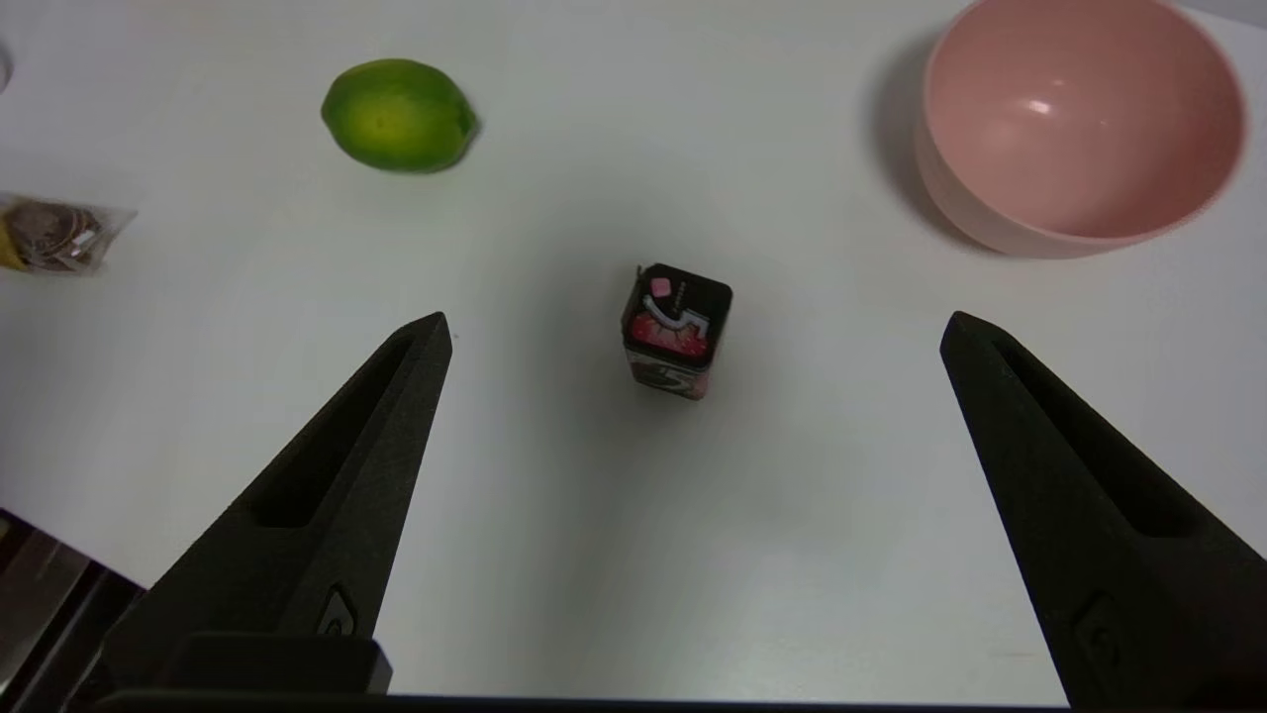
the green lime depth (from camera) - 35.2 cm
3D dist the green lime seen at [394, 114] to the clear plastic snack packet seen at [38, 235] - 24.6 cm
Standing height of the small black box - 8.3 cm
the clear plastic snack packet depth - 39.2 cm
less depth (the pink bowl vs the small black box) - the small black box
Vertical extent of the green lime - 6.4 cm
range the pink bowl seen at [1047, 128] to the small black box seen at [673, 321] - 27.4 cm
